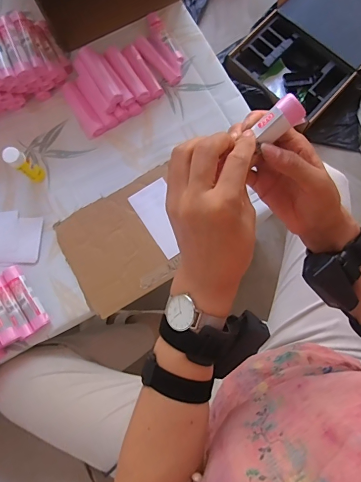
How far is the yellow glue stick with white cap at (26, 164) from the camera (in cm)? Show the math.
Edge pixels: (3, 149), (44, 179)
Real span ~ 9.1 cm
Apparent span = sqrt((44 - 3)**2 + (179 - 149)**2) = 51 px
Focal length ~ 350 px
Distance from the camera = focal length * real span / apparent span = 350 * 9.1 / 51 = 62.5 cm
